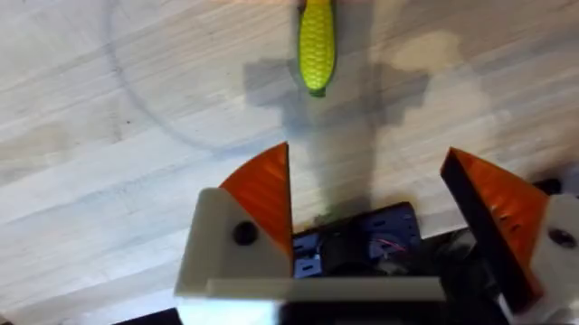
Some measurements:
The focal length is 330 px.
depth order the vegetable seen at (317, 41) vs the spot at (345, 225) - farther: the spot at (345, 225)
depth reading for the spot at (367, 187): 37.7 centimeters
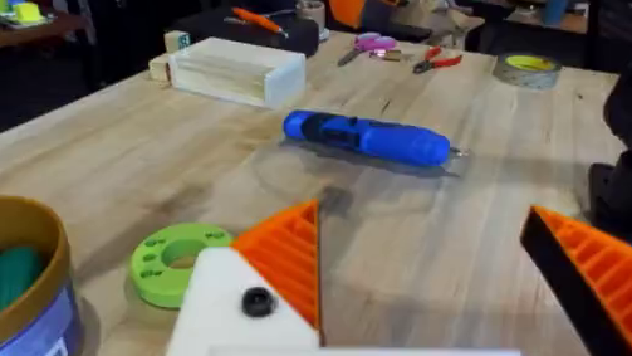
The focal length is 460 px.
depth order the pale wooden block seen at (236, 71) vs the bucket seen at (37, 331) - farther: the pale wooden block
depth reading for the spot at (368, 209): 47.4 centimeters
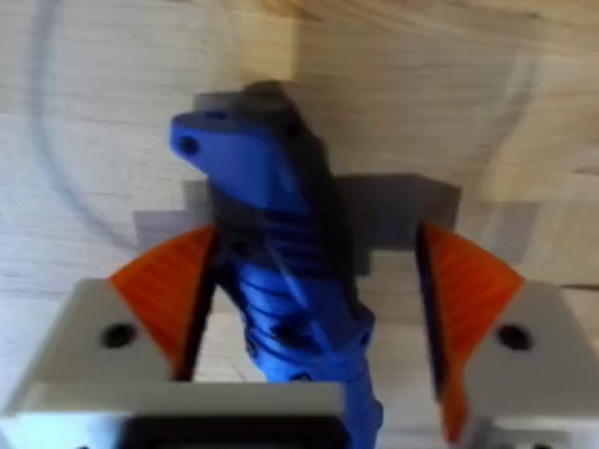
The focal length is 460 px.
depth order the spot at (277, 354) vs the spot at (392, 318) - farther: the spot at (392, 318)
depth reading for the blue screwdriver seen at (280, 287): 18.6 centimeters
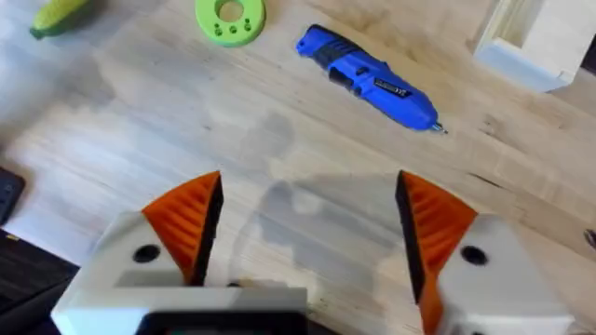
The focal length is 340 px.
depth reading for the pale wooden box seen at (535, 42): 42.8 centimeters
